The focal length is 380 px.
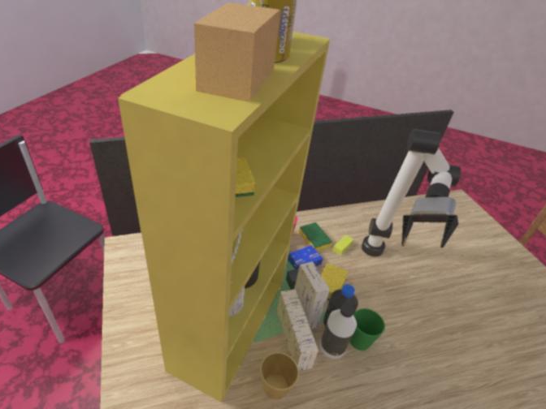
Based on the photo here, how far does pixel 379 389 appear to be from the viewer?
3.038 ft

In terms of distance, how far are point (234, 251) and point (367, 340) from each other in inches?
17.71

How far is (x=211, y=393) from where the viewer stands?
33.38 inches

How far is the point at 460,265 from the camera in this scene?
49.97 inches

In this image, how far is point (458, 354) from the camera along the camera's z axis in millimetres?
1026

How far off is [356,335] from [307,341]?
13.9 cm

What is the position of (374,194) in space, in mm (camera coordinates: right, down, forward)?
(457, -45, 1778)

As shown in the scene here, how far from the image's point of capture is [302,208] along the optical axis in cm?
169.5

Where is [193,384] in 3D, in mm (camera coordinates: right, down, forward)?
(-183, 415, 859)

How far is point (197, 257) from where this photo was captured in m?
0.562

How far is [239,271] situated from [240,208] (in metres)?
0.172

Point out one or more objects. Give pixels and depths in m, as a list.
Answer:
- bottle [338, 332]: 0.897 m
- box [236, 50]: 0.425 m
- cup [279, 375]: 0.916 m

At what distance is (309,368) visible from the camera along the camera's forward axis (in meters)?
0.938

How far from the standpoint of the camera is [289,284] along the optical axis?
1116 millimetres

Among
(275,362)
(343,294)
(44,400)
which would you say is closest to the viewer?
(275,362)

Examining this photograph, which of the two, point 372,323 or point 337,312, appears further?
point 372,323

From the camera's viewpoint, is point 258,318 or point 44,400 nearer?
point 258,318

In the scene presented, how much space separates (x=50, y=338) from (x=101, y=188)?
39.46 inches
